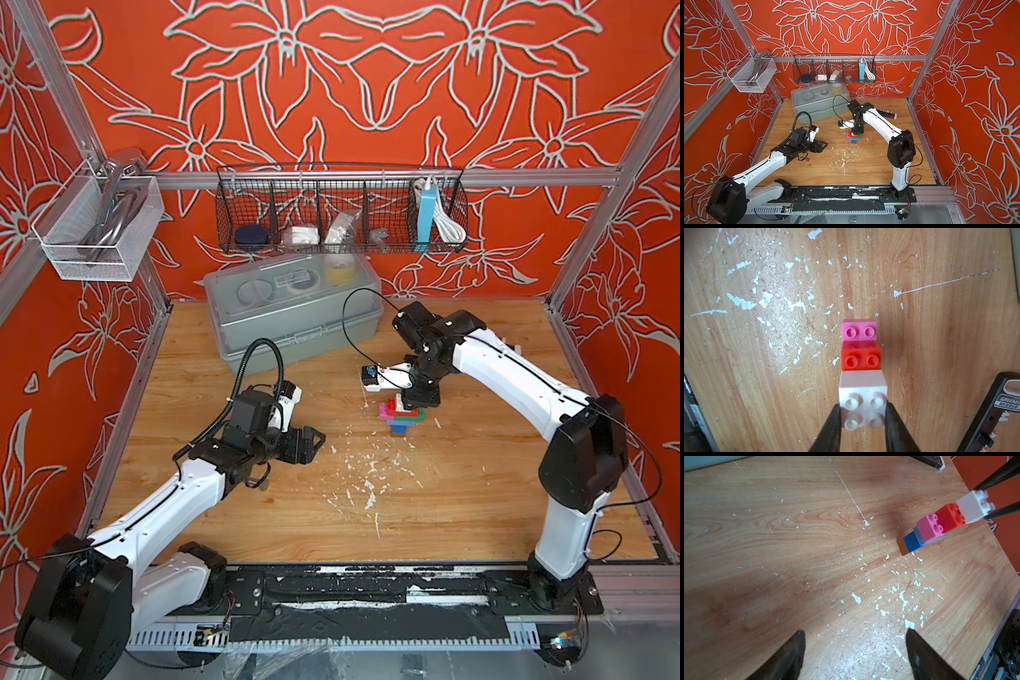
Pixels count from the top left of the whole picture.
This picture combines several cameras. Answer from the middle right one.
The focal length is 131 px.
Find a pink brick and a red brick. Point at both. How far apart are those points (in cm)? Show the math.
Pink brick: at (859, 331), depth: about 11.6 cm
Red brick: at (861, 358), depth: about 10.2 cm
Gap across the image: about 2.0 cm
Depth gap = 11.6 - 10.2 = 1.4 cm
Total distance = sqrt(gap across the image^2 + depth gap^2) = sqrt(2.0^2 + 1.4^2) = 2.4 cm
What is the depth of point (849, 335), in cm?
11.5
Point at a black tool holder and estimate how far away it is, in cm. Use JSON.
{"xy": [1004, 404], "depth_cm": 26.7}
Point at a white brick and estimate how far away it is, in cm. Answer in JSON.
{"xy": [862, 393], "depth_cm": 8.5}
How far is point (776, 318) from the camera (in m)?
0.199
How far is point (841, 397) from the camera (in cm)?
8.4
